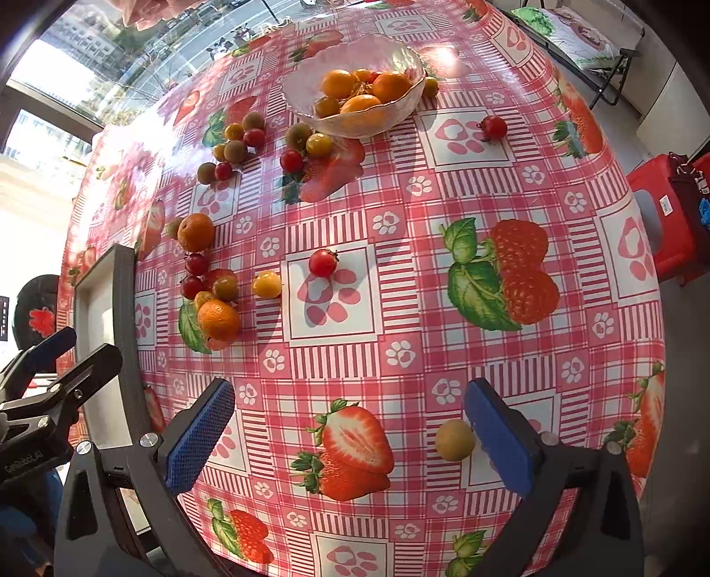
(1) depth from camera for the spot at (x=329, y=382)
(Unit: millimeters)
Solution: 193
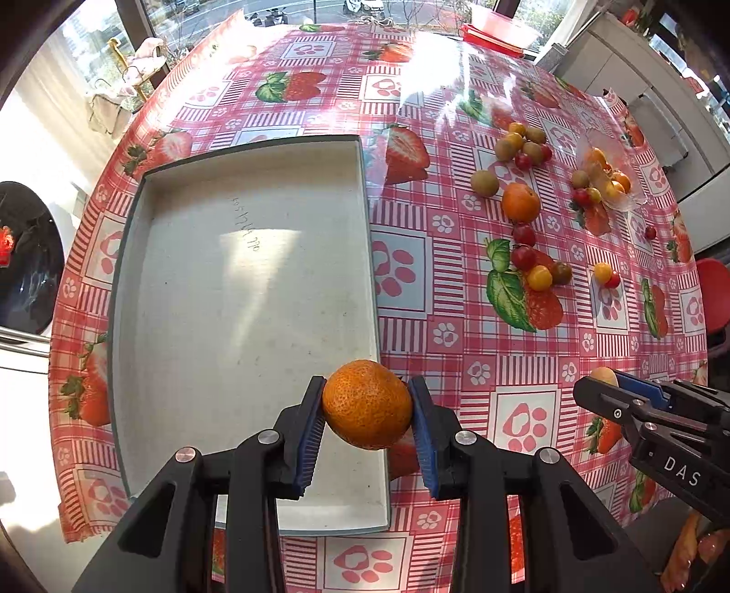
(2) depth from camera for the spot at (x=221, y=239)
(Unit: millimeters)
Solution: 205
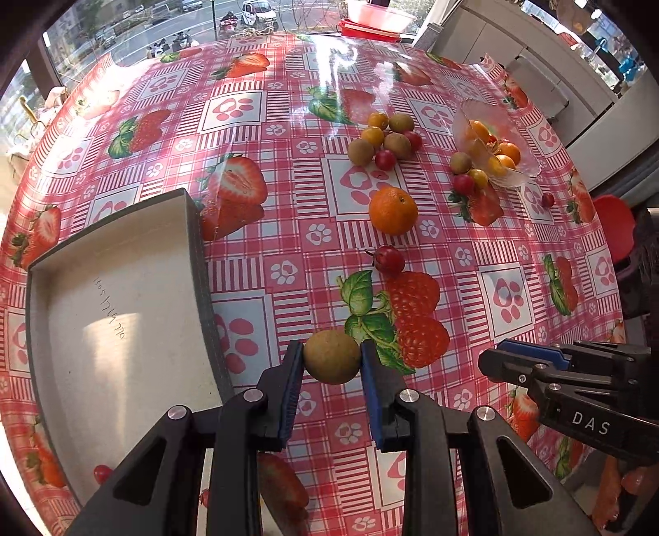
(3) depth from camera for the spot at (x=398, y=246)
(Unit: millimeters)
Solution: 203
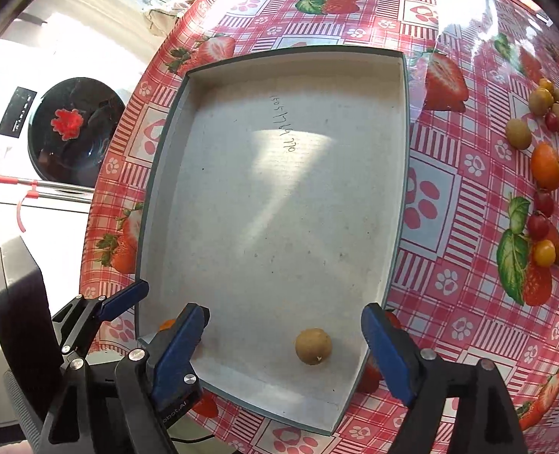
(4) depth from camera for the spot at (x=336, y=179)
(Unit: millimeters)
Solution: 165
